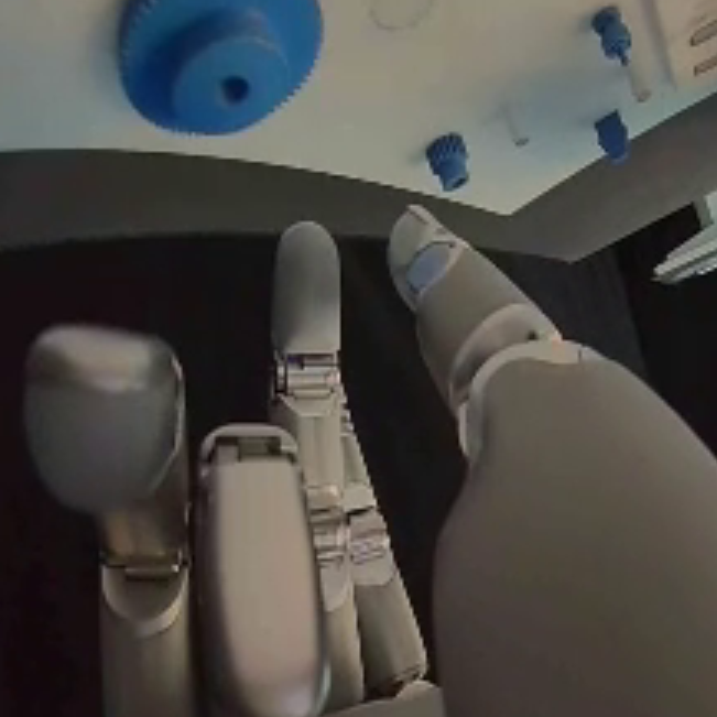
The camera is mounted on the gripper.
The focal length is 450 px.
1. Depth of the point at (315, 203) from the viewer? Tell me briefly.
That's 26.6 cm.
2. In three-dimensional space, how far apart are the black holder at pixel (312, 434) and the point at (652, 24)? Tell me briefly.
I don't see the black holder anywhere in the frame.
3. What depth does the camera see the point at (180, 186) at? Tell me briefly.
About 19.5 cm.
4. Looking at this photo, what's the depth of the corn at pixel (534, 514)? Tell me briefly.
This photo doesn't show any corn.
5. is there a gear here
Yes
